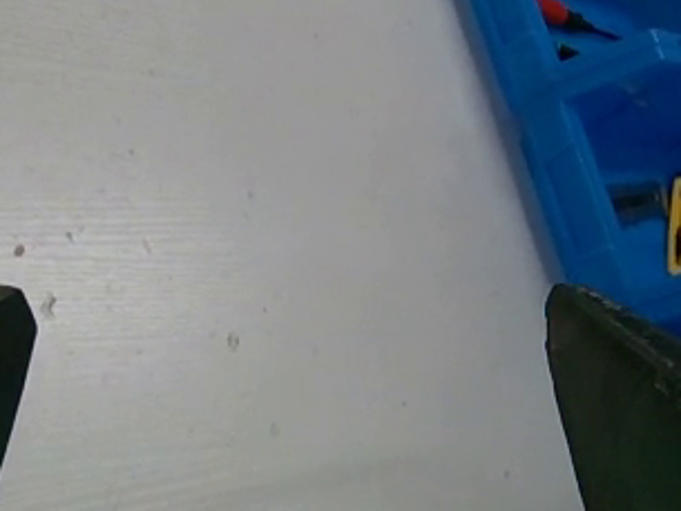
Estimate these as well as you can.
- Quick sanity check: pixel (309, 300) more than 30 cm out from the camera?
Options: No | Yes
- Yes
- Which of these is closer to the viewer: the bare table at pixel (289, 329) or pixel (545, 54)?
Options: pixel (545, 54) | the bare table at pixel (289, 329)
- the bare table at pixel (289, 329)
